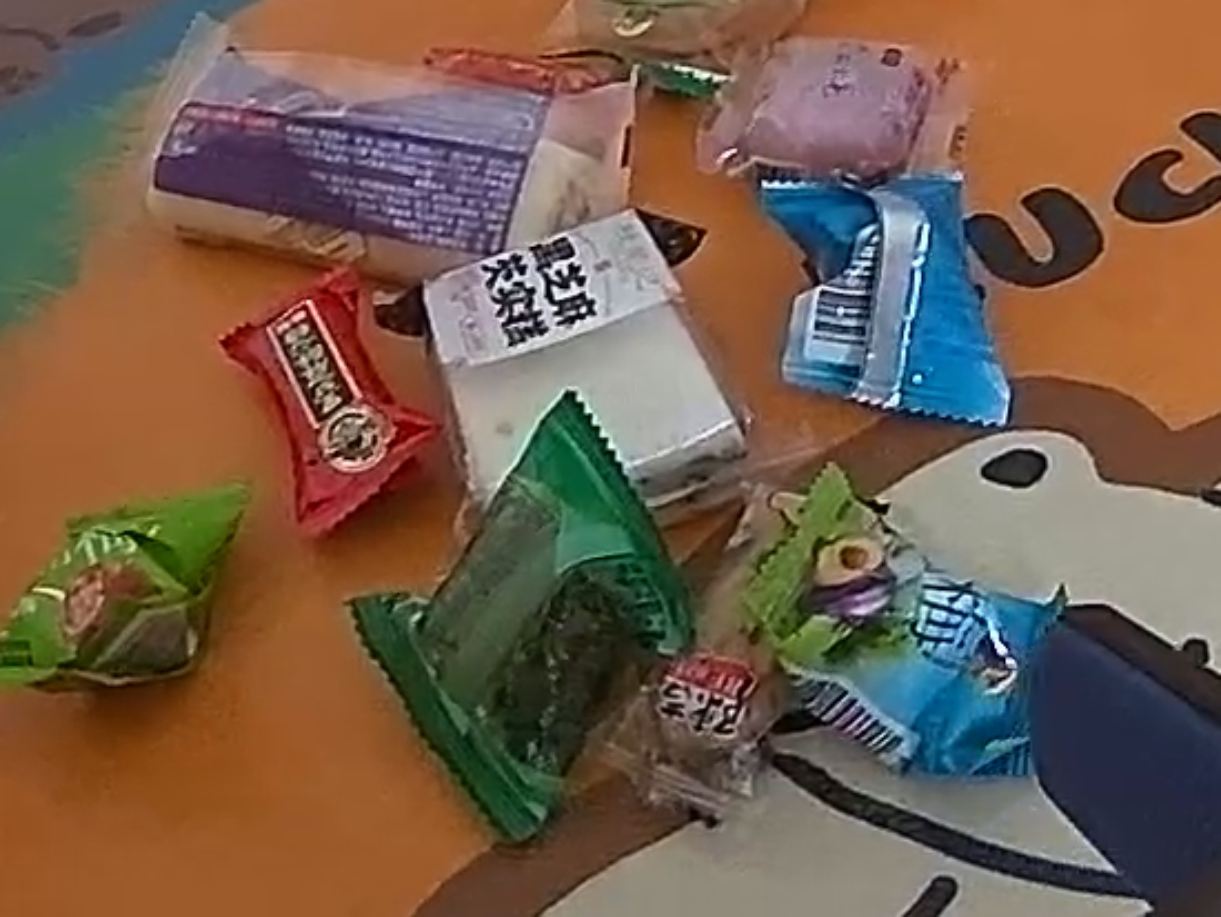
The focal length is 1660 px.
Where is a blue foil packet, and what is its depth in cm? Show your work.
Location: (893, 318)
Endpoints: (870, 187), (900, 412)
Span in pixels = √((900 - 870)² + (412 - 187)²) = 227 px
Actual span ≈ 4.4 cm
Depth = focal length · actual span / span in pixels = 1660 · 4.4 / 227 = 32.2 cm
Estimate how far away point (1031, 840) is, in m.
0.234
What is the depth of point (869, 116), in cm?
35.1
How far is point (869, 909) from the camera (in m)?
0.232
